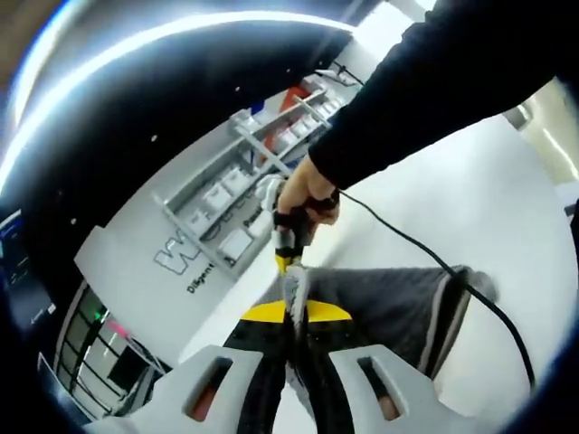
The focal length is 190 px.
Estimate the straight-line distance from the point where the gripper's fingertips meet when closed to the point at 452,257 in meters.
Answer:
0.169

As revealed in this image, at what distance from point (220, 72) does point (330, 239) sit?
2.958 metres

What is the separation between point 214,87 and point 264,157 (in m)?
1.524

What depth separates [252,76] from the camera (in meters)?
2.752

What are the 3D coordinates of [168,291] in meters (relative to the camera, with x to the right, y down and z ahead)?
(-1.687, 1.018, 2.073)

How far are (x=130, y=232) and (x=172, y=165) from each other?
125.1cm

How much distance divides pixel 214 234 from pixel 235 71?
2.592 meters

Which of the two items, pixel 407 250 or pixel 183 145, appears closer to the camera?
pixel 407 250

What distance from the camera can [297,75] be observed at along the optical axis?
388.8cm

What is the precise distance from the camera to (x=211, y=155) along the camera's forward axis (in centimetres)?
290.7

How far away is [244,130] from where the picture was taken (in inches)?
97.83

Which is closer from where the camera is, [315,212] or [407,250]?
[407,250]

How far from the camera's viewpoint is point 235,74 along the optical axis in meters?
2.371

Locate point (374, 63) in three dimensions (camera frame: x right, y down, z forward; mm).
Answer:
(2294, -4267, 3702)

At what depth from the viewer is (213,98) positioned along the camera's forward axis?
2.436m

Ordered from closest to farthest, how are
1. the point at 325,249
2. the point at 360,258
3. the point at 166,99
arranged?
1. the point at 360,258
2. the point at 325,249
3. the point at 166,99

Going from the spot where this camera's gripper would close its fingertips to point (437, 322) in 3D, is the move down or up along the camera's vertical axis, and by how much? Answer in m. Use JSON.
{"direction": "down", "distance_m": 0.034}

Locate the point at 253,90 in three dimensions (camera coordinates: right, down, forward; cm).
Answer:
(-77.0, -249.2, 315.7)

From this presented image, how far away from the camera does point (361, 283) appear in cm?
22.0

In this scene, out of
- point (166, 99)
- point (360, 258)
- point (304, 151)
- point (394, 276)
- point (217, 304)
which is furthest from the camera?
point (304, 151)

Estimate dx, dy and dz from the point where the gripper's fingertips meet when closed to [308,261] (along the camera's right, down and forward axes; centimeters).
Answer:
(4.0, 5.9, 33.4)

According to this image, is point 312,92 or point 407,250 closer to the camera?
point 407,250

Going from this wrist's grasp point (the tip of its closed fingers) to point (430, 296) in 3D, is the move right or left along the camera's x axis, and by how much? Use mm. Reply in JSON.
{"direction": "right", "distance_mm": 125}

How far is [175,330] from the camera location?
74.34 inches

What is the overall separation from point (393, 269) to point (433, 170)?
0.710 feet

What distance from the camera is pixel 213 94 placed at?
2.361m

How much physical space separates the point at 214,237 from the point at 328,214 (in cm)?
258.0
